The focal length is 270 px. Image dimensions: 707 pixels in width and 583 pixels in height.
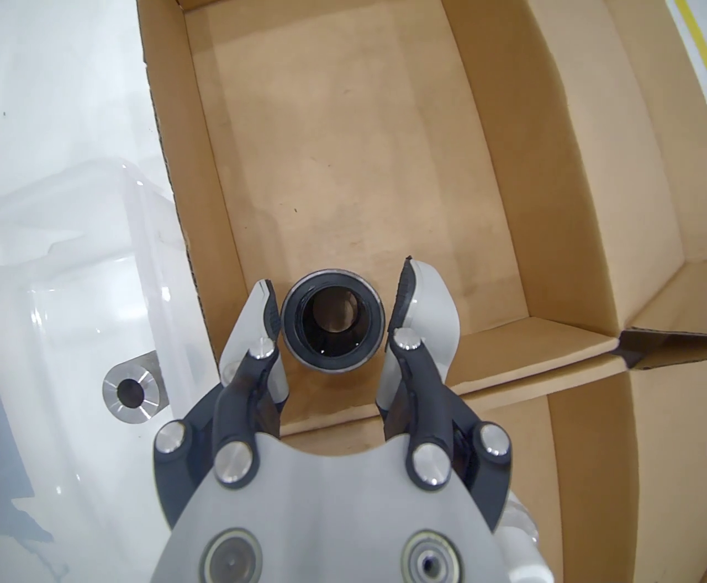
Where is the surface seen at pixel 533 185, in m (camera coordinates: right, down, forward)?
(0.121, -0.062, 0.162)

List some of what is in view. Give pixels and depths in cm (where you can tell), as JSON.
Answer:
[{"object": "clear plastic tray", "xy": [83, 249]}, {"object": "short silver cylinder", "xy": [133, 392], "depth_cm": 15.4}, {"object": "black-lined metal bushing", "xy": [332, 326]}]

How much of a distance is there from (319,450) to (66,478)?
0.253 m

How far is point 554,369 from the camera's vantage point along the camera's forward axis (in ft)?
0.444

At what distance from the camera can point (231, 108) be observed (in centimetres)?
19.5

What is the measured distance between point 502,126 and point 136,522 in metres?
0.424

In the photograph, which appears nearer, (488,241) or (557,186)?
(557,186)

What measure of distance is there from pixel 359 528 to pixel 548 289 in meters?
0.187

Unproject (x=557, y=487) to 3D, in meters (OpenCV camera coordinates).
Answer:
(0.177, 0.171, 0.200)

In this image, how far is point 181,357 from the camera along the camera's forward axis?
0.105m

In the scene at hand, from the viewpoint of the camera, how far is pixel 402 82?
0.631 ft

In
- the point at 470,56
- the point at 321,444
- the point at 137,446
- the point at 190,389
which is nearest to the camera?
the point at 190,389

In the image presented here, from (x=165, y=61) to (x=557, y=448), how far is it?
39.1 cm

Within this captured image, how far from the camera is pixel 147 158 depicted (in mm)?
201

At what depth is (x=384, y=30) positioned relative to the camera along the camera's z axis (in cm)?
19.2

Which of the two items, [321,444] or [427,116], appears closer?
[321,444]

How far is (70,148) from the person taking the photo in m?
0.201

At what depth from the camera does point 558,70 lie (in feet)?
0.419
